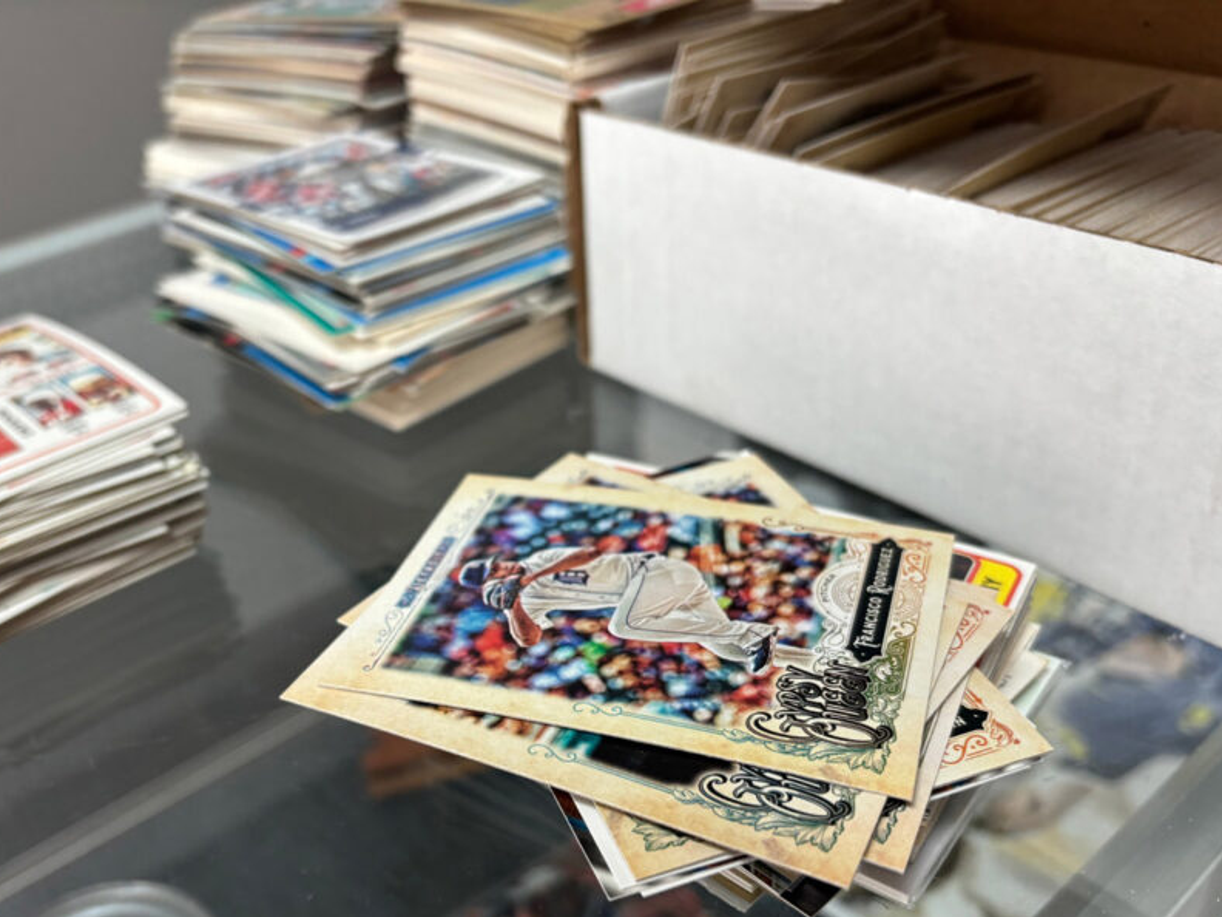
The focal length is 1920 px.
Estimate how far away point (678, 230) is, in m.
0.347
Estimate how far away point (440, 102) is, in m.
0.418
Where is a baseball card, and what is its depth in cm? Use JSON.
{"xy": [670, 629], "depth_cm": 29.1}
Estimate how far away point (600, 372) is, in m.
0.386
